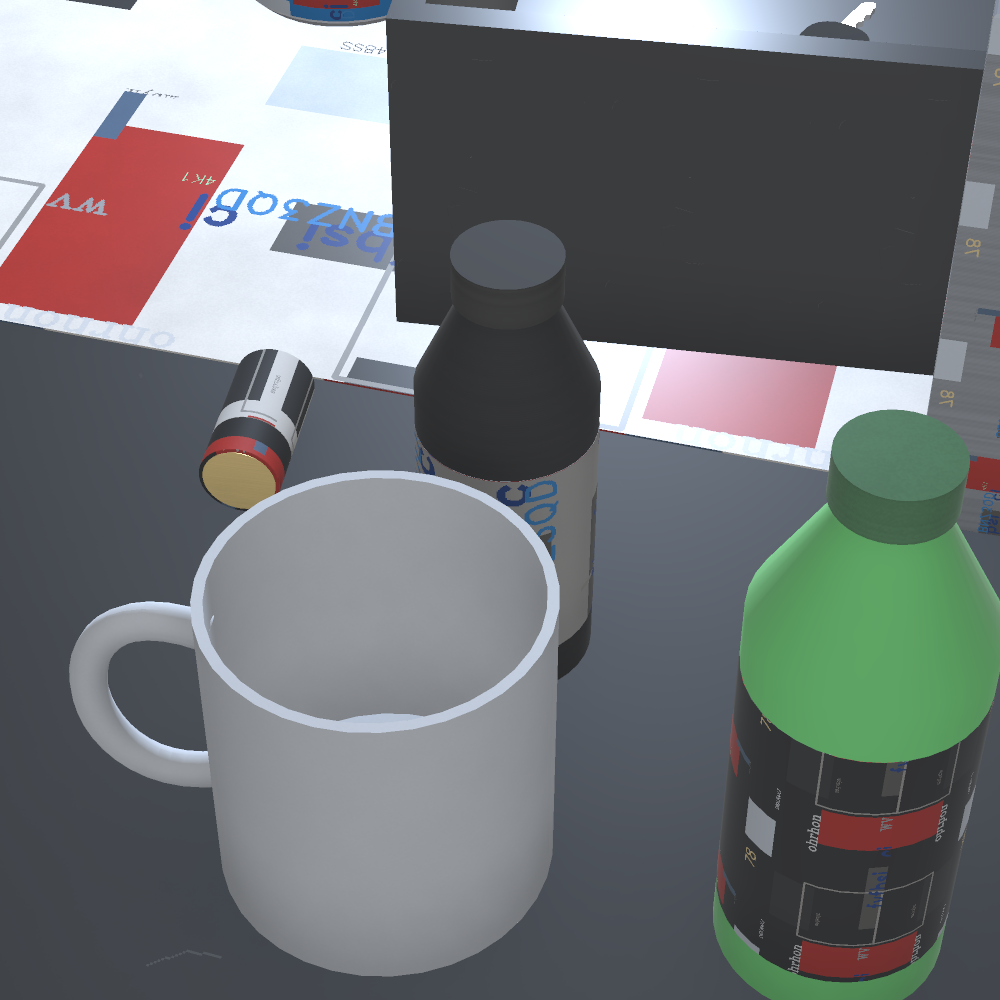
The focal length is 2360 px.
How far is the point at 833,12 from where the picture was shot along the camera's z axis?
95.5cm

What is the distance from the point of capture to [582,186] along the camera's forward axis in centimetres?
76.2

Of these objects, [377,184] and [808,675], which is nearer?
[808,675]

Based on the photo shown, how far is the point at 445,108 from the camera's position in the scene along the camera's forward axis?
0.750m

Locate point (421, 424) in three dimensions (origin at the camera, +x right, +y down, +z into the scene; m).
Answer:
(-0.021, -0.020, 0.637)

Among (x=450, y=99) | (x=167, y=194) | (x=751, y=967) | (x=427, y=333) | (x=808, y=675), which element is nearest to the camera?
(x=808, y=675)

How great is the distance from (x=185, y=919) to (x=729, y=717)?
0.546ft

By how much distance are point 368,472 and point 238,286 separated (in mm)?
230

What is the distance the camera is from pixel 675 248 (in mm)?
773

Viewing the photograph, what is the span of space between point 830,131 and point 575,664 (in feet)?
0.610

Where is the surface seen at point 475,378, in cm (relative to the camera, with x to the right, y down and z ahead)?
(-0.6, -3.2, 61.7)

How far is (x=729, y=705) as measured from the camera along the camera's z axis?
2.244 feet

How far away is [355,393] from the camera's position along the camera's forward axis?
0.786 meters

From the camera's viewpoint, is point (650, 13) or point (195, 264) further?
point (650, 13)

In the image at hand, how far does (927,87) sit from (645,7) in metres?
0.261

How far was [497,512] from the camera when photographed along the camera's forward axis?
1.985 feet

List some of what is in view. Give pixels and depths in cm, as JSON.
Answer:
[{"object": "battery", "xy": [257, 429], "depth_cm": 73.4}, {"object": "bottle", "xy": [858, 725], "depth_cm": 53.0}]

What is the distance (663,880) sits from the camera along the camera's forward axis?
63.7cm
